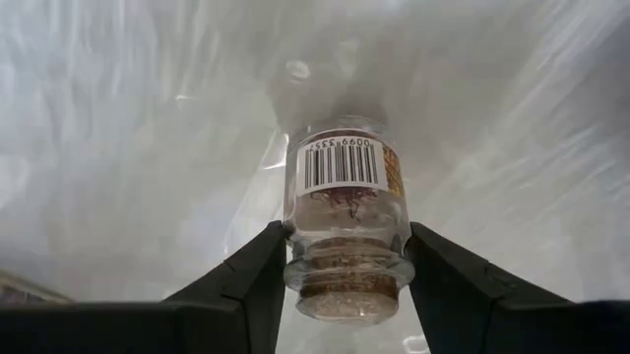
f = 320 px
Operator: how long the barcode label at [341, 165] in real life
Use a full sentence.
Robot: The longest visible dimension of the barcode label at [341, 165] is 2.8 cm.
